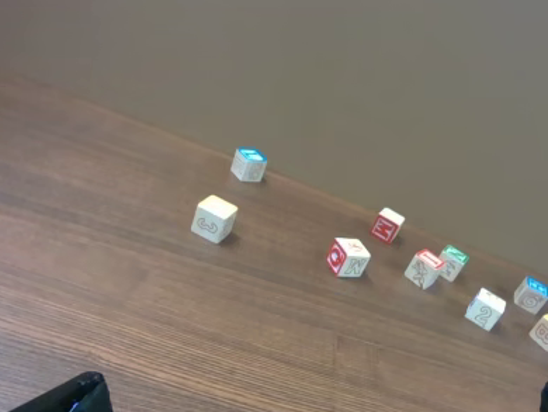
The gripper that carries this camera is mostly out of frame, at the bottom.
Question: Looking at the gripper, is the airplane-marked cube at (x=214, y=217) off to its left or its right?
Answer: left

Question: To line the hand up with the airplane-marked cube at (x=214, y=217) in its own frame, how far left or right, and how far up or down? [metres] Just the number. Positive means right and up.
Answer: [-0.112, -0.099]

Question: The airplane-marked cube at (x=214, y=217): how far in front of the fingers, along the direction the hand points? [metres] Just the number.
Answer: 0.315

